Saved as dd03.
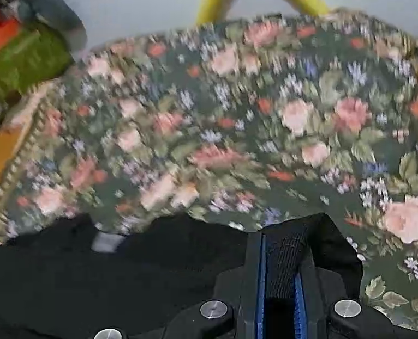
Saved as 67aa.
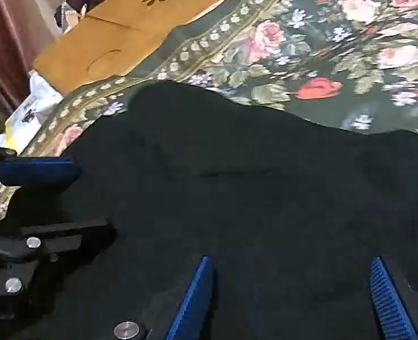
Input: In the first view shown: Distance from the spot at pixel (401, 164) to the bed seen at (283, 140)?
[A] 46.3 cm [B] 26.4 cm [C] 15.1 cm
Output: [C]
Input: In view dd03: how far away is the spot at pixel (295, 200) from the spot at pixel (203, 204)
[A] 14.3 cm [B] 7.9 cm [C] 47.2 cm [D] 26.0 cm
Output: [B]
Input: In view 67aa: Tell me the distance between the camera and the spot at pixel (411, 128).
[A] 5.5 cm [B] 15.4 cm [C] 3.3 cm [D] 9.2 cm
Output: [B]
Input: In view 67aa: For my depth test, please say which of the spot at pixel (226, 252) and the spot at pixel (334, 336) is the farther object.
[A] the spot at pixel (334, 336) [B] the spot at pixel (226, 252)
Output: [B]
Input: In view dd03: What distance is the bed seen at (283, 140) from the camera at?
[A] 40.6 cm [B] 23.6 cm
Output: [A]
